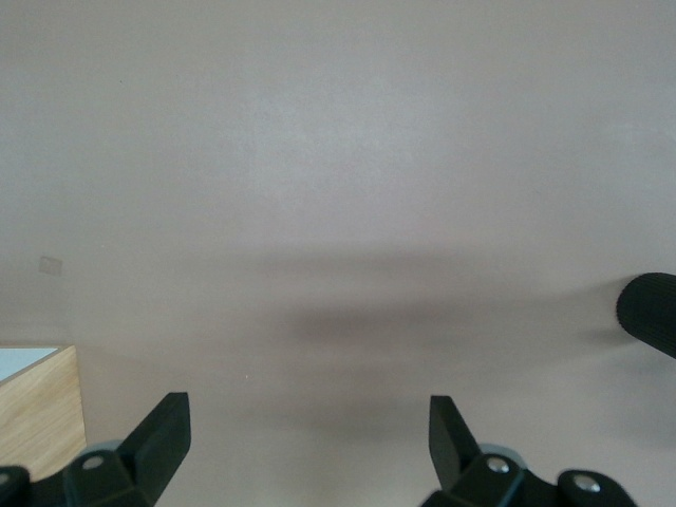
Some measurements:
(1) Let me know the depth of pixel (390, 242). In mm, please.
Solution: 537 mm
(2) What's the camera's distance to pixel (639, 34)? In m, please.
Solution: 0.492 m
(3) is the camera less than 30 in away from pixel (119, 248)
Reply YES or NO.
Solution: YES
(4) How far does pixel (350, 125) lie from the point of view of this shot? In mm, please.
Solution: 512 mm
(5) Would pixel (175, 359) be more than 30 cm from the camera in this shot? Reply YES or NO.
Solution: YES
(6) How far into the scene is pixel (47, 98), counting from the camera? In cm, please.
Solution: 50.8 cm
